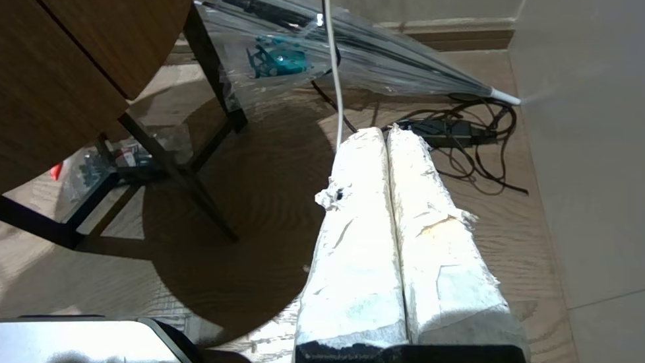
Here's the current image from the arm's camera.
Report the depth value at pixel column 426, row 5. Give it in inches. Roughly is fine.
approx. 30 in
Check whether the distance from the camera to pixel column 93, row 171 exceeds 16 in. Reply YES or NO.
YES
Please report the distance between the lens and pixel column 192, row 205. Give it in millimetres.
approx. 770 mm
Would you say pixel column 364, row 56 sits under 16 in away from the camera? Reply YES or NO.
NO
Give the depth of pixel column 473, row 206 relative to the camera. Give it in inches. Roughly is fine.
approx. 28 in
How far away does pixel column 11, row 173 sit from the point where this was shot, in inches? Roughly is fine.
approx. 12 in
